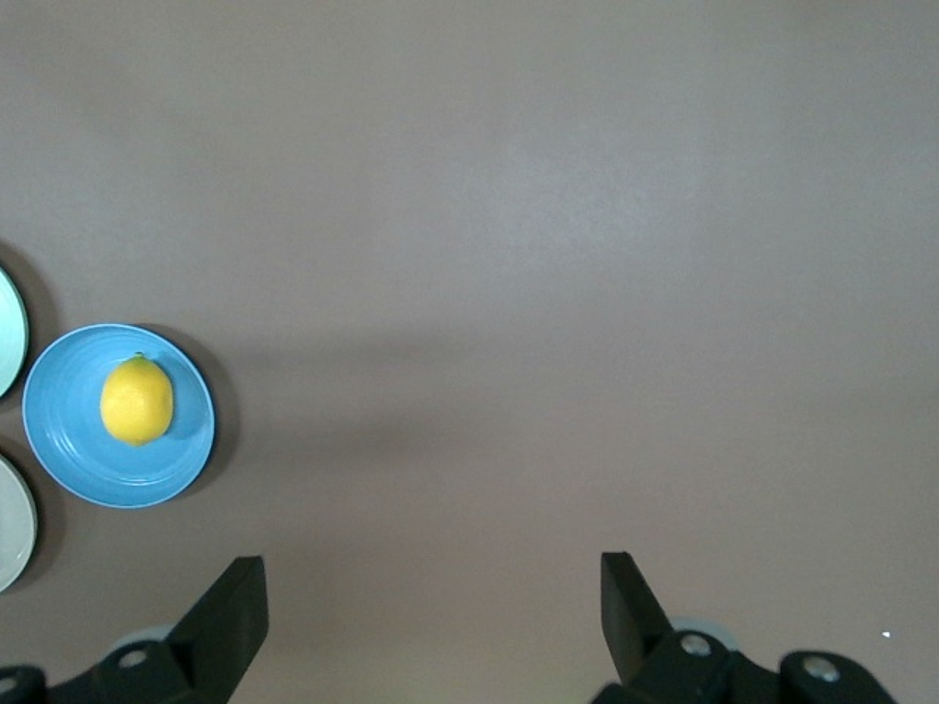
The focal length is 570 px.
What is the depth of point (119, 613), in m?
0.641
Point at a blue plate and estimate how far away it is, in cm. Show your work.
Location: (109, 473)
Edge pixels: (24, 416), (213, 416)
Span in the image = 213 - 24 = 189 px
True span: about 18.9 cm
Distance = focal length * true span / span in the image = 570 * 18.9 / 189 = 57.0 cm
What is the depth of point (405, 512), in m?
0.622
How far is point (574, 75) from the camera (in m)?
0.553
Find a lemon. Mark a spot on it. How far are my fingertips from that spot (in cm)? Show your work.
Where the fingertips would meet: pixel (435, 561), depth: about 16.4 cm
Lemon: pixel (138, 389), depth: about 54.1 cm
Ahead = object depth - fingertip depth = 54.1 - 16.4 = 37.7 cm
Right of the fingertips: about -31.1 cm
Down from the fingertips: about -2.6 cm
Total distance = sqrt(ahead^2 + right^2 + down^2) = sqrt(37.7^2 + (-31.1)^2 + (-2.6)^2) = 48.9 cm
